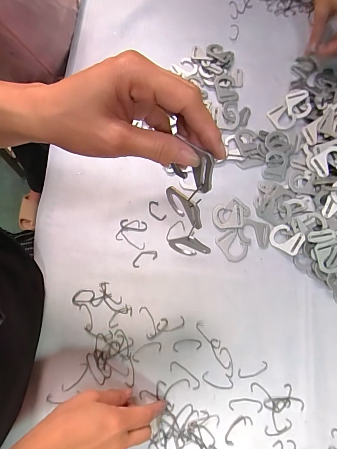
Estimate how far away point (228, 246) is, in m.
0.425
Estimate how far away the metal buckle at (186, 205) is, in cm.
27.1
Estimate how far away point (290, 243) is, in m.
0.424
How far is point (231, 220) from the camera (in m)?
0.435
